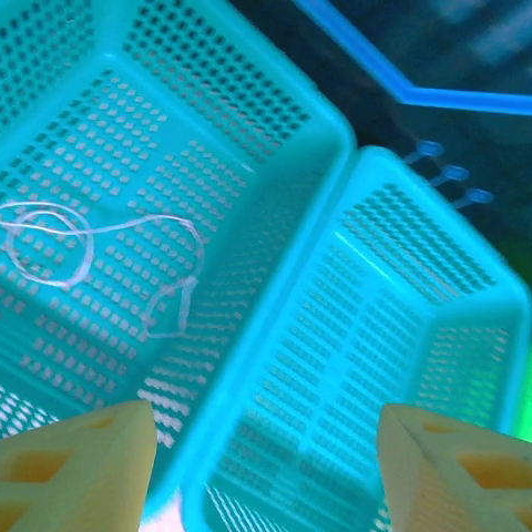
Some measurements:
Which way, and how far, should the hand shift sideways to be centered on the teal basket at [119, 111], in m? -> Left by 0.137 meters.
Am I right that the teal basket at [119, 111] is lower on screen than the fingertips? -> No.
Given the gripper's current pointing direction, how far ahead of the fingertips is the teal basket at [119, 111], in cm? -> 34.4 centimeters.
